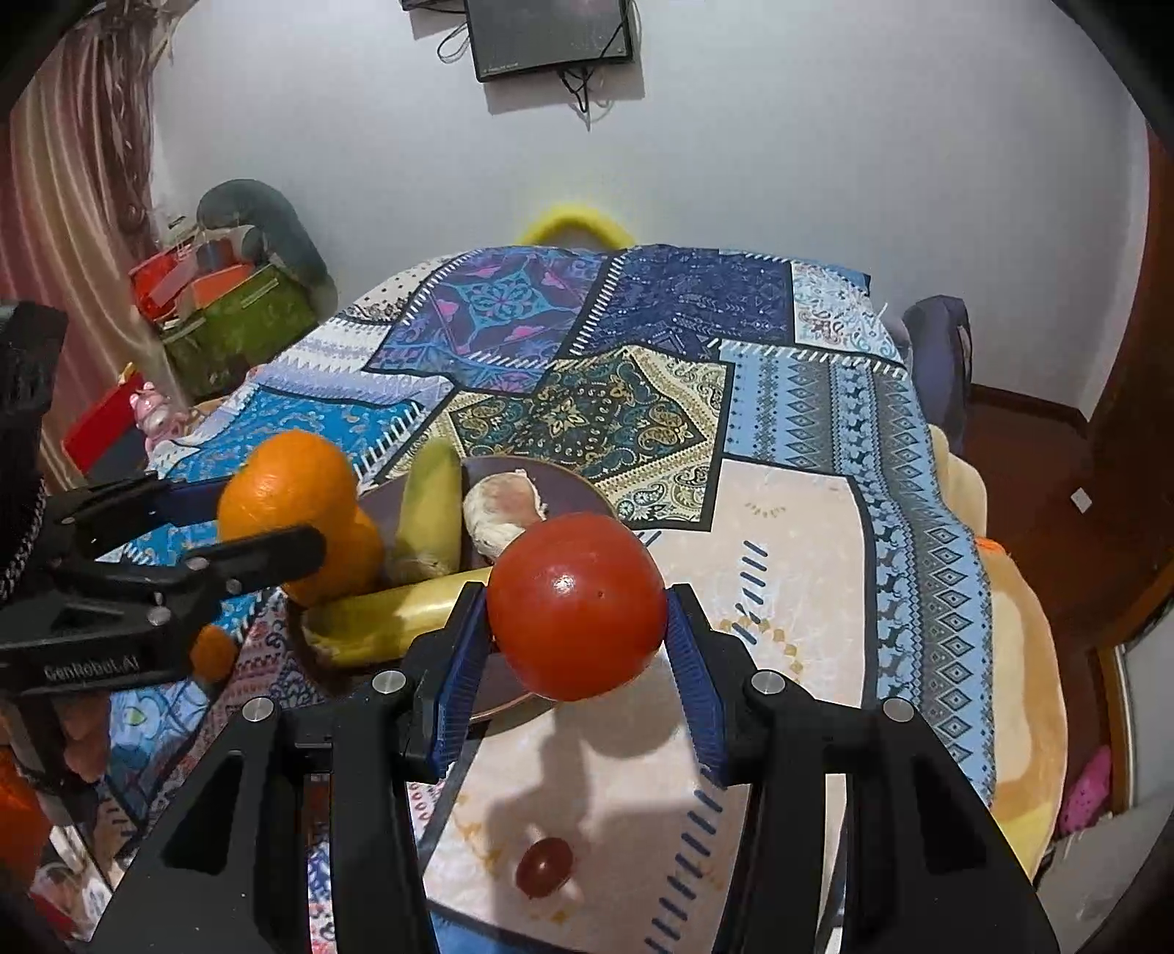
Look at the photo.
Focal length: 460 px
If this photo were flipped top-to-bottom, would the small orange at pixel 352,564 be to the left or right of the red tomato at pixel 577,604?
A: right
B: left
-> B
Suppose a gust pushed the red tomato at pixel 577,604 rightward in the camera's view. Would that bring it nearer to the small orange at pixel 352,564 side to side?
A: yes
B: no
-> B
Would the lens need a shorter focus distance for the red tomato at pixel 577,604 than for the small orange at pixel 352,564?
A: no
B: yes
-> B
